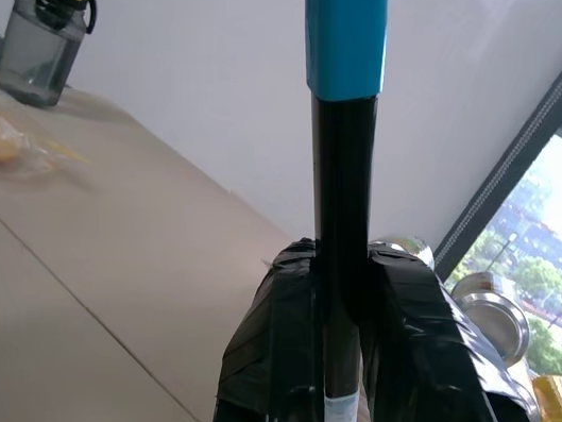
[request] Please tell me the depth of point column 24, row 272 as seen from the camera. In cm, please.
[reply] 28.7 cm.
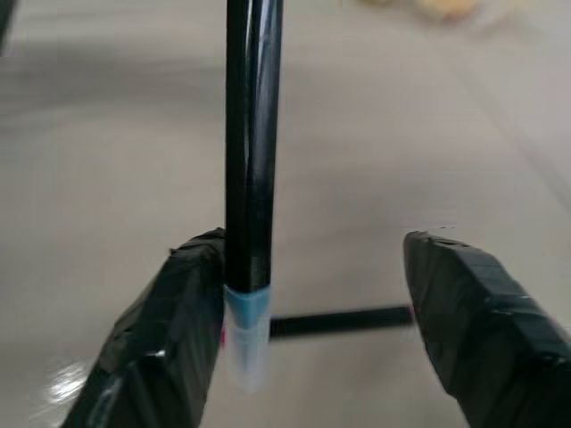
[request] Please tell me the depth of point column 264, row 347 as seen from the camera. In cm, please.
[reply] 10.0 cm.
